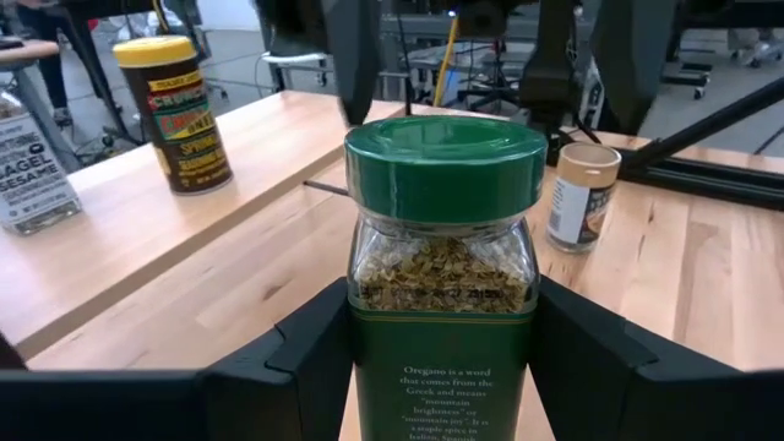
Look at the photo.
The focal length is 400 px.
Query: Tell me how long the yellow-lidded spice jar at (156,59) is, end to end. [metres]
Result: It measures roughly 0.109 meters.
Query: depth of the yellow-lidded spice jar at (156,59)
[metres]
Result: The depth is 0.255 meters.
Query: How wide does the hand have to open to take the yellow-lidded spice jar at (156,59)? [metres]
Result: My estimate is 0.046 meters.
